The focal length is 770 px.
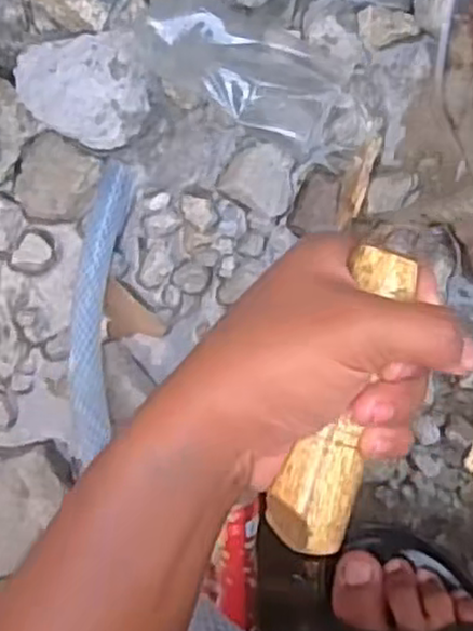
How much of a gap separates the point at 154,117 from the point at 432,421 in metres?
0.270

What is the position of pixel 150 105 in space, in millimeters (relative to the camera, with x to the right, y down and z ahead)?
(-58, -142, 512)

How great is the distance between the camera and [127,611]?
0.916 ft

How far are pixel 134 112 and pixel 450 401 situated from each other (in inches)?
10.93

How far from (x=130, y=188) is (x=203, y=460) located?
0.276 metres

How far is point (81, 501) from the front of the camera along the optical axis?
0.284m

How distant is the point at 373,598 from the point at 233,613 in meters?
0.085

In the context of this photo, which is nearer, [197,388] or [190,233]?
[197,388]

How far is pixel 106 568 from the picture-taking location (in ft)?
0.916

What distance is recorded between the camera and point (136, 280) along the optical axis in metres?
0.522

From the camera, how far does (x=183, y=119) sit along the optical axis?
0.507 meters

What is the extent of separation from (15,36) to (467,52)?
0.375 metres

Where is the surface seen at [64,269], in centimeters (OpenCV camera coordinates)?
(-11.4, -3.3, 52.9)

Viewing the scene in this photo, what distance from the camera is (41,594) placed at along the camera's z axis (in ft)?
0.912

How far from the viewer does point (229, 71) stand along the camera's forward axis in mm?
478

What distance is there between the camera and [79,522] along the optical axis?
28.2cm

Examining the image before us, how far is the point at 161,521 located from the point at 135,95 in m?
0.310

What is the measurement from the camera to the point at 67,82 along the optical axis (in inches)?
19.55

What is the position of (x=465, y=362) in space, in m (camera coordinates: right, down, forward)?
(0.086, 0.017, 0.289)
